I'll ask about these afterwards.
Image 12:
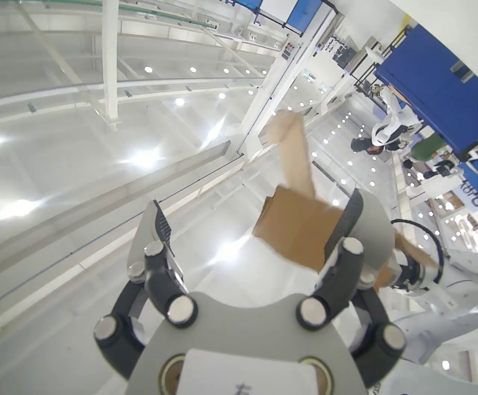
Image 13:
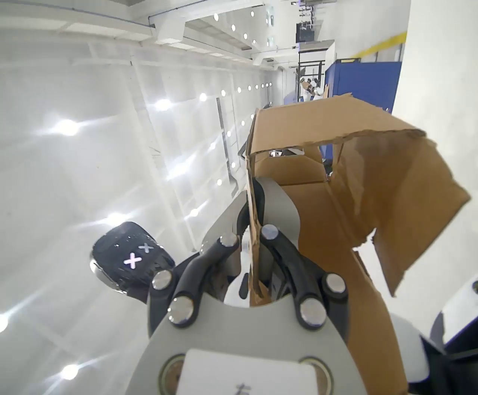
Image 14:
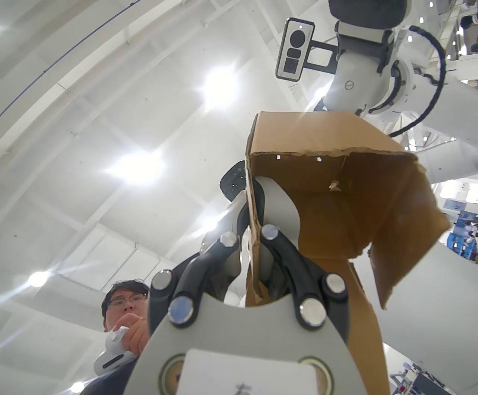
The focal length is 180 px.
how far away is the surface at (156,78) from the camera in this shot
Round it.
345 centimetres.
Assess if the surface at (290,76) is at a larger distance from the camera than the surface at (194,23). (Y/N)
N.
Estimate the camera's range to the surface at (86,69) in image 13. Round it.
291 centimetres.
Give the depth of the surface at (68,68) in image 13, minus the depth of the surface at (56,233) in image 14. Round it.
-94 centimetres.
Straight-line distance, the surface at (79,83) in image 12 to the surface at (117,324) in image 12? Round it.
570 centimetres.
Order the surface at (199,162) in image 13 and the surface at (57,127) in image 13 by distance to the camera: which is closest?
The surface at (57,127) in image 13.
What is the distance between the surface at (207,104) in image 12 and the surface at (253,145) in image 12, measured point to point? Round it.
198 centimetres.
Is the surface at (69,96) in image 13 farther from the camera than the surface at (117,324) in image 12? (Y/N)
Y.
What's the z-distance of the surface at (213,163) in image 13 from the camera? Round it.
576 centimetres.
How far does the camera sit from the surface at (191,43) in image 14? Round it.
340 centimetres.
